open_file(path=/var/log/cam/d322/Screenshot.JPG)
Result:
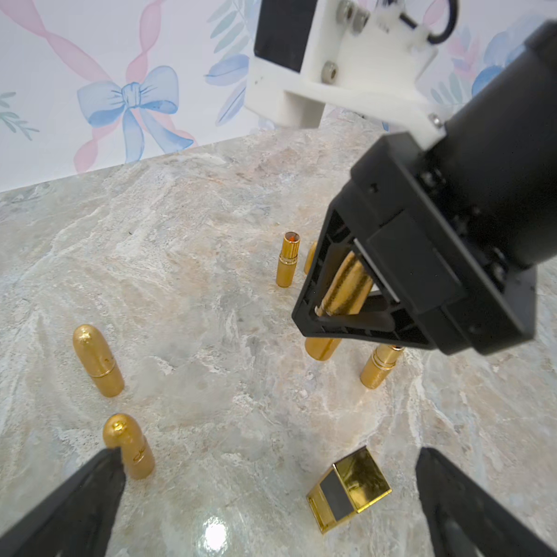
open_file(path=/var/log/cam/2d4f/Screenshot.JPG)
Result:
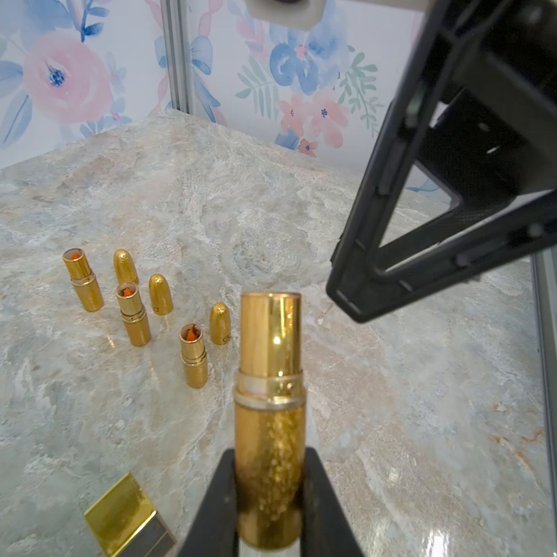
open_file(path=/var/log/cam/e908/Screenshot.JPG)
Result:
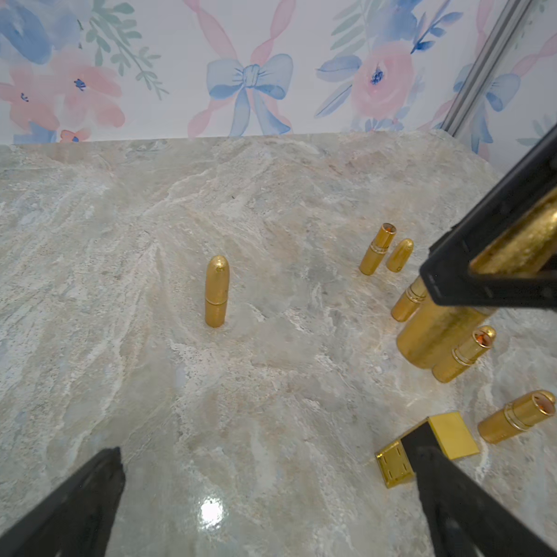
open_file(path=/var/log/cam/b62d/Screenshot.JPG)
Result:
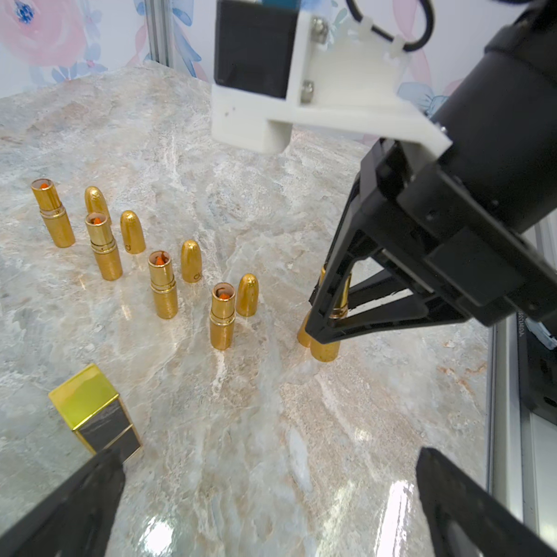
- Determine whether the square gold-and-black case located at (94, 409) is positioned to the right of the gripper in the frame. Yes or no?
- no
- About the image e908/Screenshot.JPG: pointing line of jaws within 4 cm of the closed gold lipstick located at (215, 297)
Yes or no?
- no
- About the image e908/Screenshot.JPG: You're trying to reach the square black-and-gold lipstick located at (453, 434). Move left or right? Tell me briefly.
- Right, no doubt.
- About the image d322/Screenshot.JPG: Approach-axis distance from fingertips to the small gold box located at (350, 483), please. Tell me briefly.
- 3.7 cm forward.
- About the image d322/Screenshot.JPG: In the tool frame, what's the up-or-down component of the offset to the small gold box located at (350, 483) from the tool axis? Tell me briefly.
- 6.9 cm down.
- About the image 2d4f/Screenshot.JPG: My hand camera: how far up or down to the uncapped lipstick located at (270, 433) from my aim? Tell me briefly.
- Roughly 2.6 cm up.
